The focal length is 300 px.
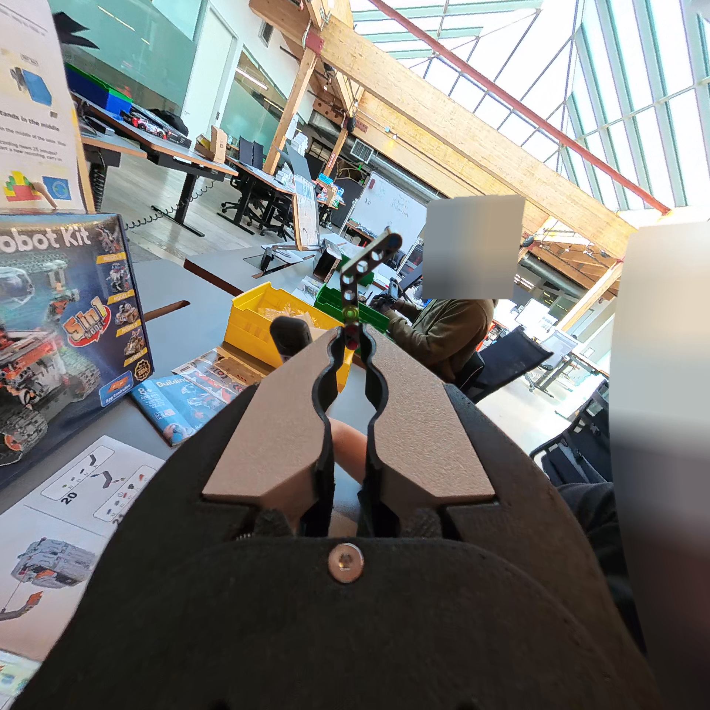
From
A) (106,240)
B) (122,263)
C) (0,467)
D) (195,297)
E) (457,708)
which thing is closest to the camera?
(457,708)

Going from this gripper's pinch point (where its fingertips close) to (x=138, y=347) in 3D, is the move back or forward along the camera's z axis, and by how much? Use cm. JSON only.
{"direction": "forward", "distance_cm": 26.3}

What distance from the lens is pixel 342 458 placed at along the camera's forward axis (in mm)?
440

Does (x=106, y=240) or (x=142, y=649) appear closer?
(x=142, y=649)

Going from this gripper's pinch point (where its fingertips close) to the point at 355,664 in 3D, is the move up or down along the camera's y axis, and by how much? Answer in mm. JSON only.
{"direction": "down", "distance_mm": 56}

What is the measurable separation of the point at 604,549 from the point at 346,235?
4.360 m

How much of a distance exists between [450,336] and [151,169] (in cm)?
519.3

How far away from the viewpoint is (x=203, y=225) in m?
3.525

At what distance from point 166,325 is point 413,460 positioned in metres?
0.659

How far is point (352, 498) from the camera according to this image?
0.487 m

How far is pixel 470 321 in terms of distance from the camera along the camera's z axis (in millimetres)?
1120

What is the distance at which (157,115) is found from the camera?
8.250 feet

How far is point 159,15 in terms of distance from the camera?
156.78 inches

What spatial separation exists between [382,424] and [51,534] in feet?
1.218

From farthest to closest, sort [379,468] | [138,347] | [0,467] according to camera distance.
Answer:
1. [138,347]
2. [0,467]
3. [379,468]

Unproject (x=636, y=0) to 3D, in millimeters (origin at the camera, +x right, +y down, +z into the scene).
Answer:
(3764, -4739, 3987)

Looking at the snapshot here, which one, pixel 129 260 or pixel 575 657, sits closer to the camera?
pixel 575 657

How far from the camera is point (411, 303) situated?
1621 millimetres

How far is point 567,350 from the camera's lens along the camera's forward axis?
15.605 ft

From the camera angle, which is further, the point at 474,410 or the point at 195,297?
the point at 195,297

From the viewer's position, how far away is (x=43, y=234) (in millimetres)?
278

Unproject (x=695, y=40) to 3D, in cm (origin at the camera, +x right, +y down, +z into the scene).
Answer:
(432.0, -399.6, 378.5)

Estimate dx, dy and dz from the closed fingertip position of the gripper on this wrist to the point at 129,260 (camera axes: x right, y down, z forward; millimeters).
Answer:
(-290, -107, 232)

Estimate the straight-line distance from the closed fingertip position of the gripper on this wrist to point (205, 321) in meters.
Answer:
0.629

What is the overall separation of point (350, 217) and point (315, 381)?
4141 mm

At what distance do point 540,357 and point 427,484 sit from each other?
4.505 feet

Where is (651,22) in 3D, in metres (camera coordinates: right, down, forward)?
(3.997, -4.486, 4.018)
